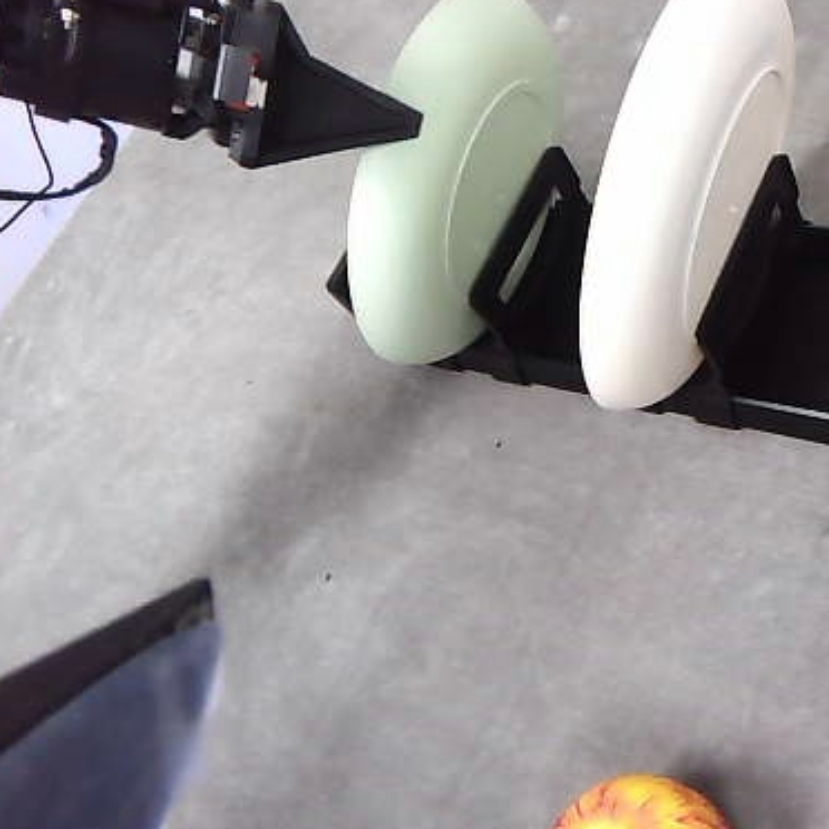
Pointing the fingers straight at the apple calls for a shift of 1.1 in to the right and 7.6 in down.
The green plate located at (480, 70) lies roughly 14.6 in from the fingertips.
The along-axis distance from the fingertips to the apple works out to 6.5 in.
